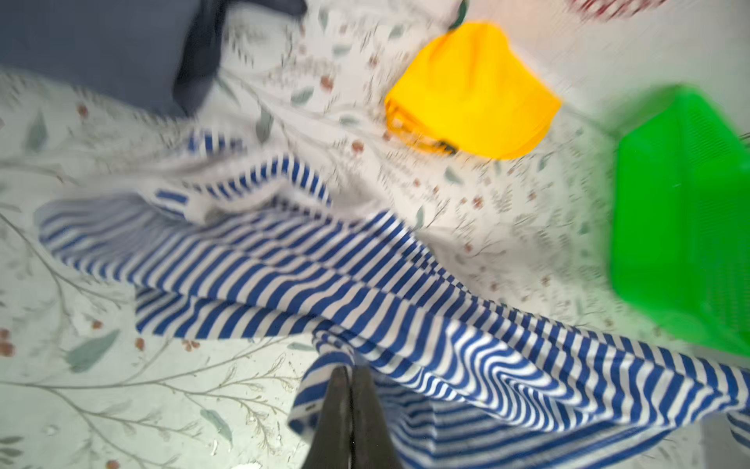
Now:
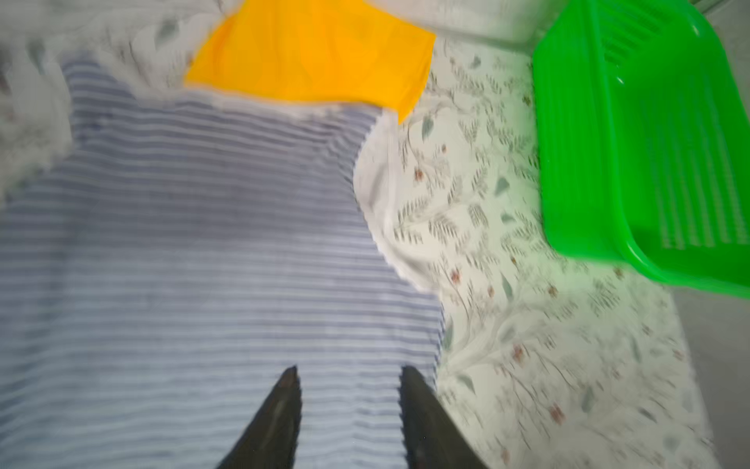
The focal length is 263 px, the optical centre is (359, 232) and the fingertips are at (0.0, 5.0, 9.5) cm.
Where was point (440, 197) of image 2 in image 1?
[543, 218]
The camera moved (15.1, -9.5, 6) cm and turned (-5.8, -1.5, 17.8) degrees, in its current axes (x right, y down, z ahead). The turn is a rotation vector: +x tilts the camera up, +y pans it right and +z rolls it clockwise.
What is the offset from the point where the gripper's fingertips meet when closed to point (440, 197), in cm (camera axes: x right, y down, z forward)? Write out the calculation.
Match in image 1: (543, 218)
Lens distortion: small
Corrected for the turn = (543, 218) rotated by (5.8, 1.5, -17.8) degrees = (540, 132)
Parallax in x = 540 - 440 = 100 px
Pixels from centre = 540 - 359 = 181 px
Depth = (focal length * move right - pixels from centre * move ahead) / parallax = (263 * 15.1 - 181 * 6) / 100 = (3971.3 - 1086) / 100 = 2885.3 / 100 = 28.9 cm
Right of the camera: about 8.9 cm
Down from the camera: about -3.6 cm
Offset = (right, down, depth) - fingertips = (8.9, -3.6, 28.9) - (0.0, 5.0, 9.5) = (8.9, -8.6, 19.4) cm
Between the fingers? no
